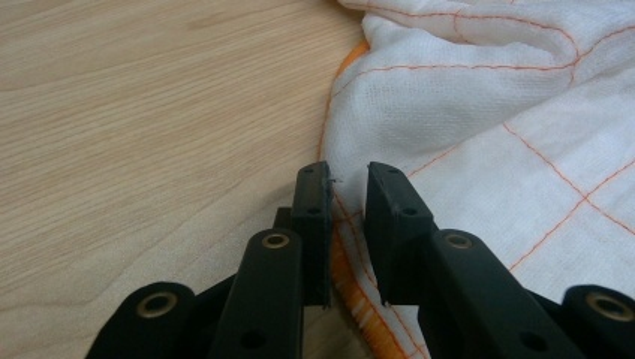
the point at column 325, row 97 depth estimate (millimeters): 141
range the point at column 183, row 278 to the point at column 174, row 181 (millimeters): 37
the point at column 174, row 181 observed depth (millimeters): 121
